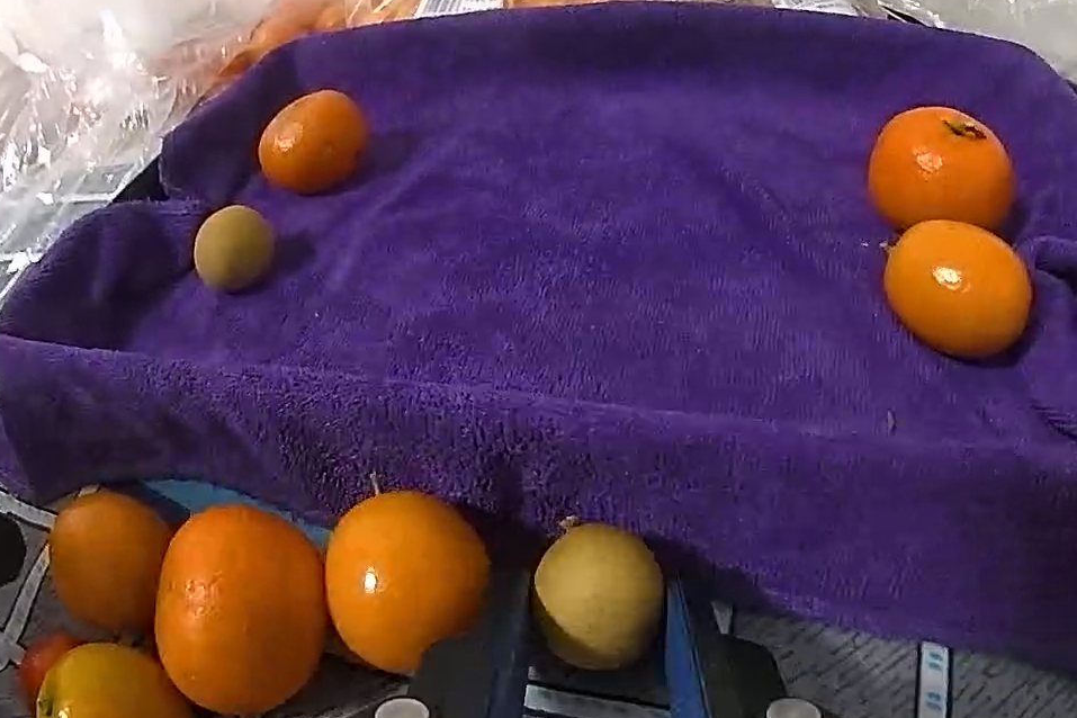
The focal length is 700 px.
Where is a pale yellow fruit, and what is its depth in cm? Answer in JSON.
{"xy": [597, 595], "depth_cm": 10.8}
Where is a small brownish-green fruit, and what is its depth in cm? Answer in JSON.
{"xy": [234, 249], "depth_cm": 18.8}
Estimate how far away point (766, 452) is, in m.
0.105
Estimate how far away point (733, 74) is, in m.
0.239
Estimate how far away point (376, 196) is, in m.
0.225
